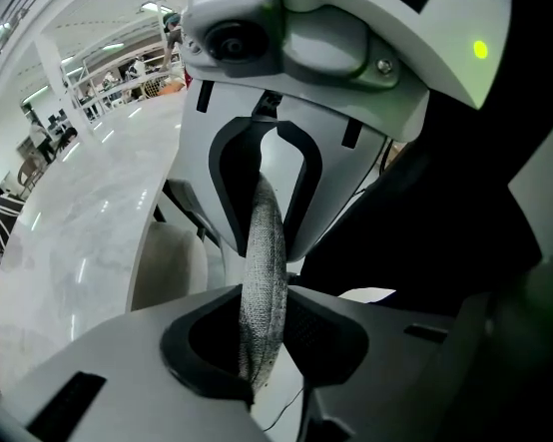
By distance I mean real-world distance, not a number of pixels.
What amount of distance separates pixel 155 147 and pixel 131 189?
0.119 metres

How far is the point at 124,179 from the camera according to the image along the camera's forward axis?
0.182 meters

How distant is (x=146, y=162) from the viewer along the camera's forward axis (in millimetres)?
207

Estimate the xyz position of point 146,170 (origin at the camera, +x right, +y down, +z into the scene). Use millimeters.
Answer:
(-226, -87, 197)

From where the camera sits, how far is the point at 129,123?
29.2 cm

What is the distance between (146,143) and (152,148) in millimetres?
40

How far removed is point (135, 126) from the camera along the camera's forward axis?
0.280 m

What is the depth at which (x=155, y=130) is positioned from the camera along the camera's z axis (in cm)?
26.6

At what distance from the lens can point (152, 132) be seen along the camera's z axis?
26.1cm

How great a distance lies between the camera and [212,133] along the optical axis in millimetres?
122

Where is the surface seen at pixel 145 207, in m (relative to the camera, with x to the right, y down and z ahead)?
(-0.182, -0.017, 0.164)

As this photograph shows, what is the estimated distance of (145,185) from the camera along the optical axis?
0.596 feet

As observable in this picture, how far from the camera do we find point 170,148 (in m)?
0.231

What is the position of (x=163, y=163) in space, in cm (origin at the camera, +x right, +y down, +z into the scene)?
(-19.7, -10.1, 20.9)
